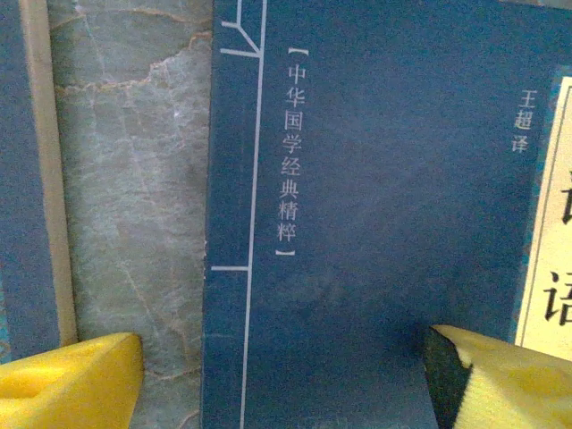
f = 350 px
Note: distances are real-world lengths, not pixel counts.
Prompt: I'd like to know the distance between the spot at (x=265, y=152) and the spot at (x=508, y=211).
Response: 6.7 cm.

Prompt: Looking at this photo, what's the depth of the spot at (x=440, y=47)?
Response: 8.5 cm.

Prompt: From where this photo was taken, how far away is the spot at (x=426, y=129)?
Response: 8.8 cm.

Prompt: please estimate depth for the spot at (x=508, y=211)
Response: 9.4 cm.

